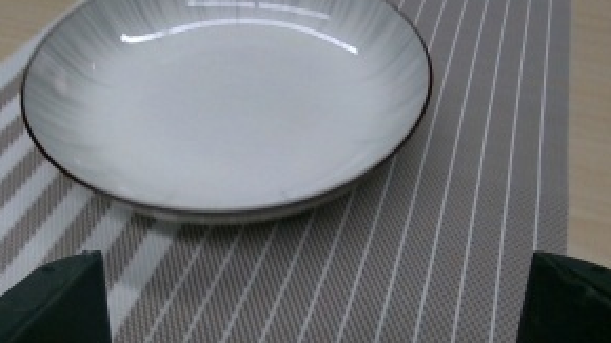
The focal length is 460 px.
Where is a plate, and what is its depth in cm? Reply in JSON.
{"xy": [222, 97], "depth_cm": 24.0}
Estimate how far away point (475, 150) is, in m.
0.216
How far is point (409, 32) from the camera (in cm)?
21.6
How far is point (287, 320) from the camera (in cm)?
16.8
